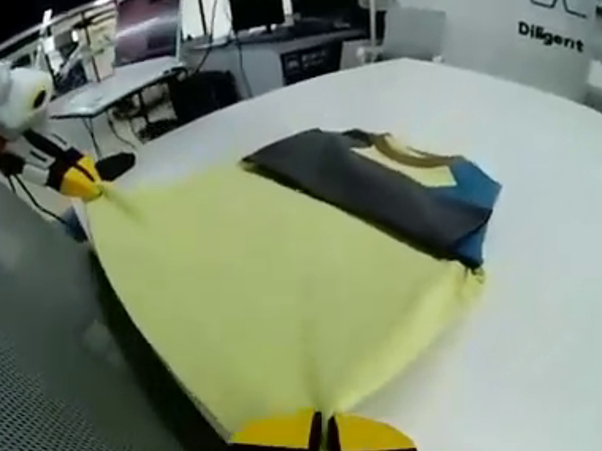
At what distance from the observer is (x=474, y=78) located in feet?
2.879

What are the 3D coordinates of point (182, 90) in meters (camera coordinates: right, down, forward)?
(-1.013, -1.174, 2.593)

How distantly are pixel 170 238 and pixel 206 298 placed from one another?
0.306 ft

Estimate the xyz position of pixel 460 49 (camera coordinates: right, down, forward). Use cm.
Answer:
(121.9, -141.9, 215.6)

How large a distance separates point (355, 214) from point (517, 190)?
22.7 cm

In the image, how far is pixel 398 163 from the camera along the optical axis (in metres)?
0.408

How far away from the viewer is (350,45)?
7.330ft

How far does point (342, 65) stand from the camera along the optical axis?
2.328 meters

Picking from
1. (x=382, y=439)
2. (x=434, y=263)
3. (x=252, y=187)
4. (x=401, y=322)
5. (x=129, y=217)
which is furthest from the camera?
(x=252, y=187)

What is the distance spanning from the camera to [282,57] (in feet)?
6.949

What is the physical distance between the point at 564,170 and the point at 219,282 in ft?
1.695

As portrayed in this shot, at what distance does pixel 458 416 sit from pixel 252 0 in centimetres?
326.3

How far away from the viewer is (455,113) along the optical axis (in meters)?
0.594

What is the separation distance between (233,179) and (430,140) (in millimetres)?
307

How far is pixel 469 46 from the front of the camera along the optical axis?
210.7cm

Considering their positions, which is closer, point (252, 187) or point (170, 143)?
point (252, 187)

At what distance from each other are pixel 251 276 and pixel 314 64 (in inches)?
93.51

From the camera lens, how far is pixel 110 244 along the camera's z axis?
0.288 metres

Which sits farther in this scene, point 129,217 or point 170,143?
point 170,143

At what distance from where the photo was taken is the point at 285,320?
0.739 ft

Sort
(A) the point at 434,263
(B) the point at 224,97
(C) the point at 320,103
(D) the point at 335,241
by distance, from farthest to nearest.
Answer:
(B) the point at 224,97 → (C) the point at 320,103 → (D) the point at 335,241 → (A) the point at 434,263

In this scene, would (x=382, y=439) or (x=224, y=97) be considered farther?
(x=224, y=97)

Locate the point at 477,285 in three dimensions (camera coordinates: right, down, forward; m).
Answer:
(0.149, 0.048, 0.251)
